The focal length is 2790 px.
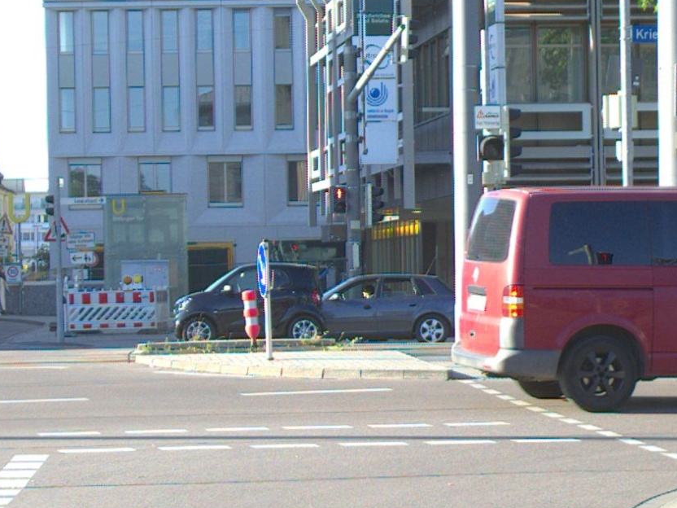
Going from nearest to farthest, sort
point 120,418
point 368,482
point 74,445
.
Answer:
point 368,482, point 74,445, point 120,418

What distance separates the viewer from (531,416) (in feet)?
79.2

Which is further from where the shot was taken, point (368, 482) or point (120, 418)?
point (120, 418)

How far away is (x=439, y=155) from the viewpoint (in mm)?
66991

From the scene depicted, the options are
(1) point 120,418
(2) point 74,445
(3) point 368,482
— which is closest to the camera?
(3) point 368,482

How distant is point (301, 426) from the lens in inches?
905

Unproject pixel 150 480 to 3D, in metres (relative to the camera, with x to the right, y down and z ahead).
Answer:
(-1.23, 1.47, 18.23)

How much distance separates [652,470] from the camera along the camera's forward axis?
18905 mm

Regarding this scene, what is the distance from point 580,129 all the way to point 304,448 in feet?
150

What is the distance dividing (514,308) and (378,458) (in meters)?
4.73

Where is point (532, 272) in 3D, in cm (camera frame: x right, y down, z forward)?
(168, 16, 2415)

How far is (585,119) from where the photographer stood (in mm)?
66798

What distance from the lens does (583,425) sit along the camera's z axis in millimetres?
23126

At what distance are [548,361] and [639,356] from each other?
0.81 metres

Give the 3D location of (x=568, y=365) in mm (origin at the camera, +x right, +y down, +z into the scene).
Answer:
(2002, 959, 24238)

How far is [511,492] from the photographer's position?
17259mm

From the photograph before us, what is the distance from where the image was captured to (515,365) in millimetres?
24107

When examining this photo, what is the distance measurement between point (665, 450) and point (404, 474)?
8.73 feet

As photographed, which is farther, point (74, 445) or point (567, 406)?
point (567, 406)

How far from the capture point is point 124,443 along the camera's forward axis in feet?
69.7

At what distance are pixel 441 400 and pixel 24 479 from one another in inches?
316

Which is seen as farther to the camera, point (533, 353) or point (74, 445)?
point (533, 353)

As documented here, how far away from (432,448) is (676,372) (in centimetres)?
431
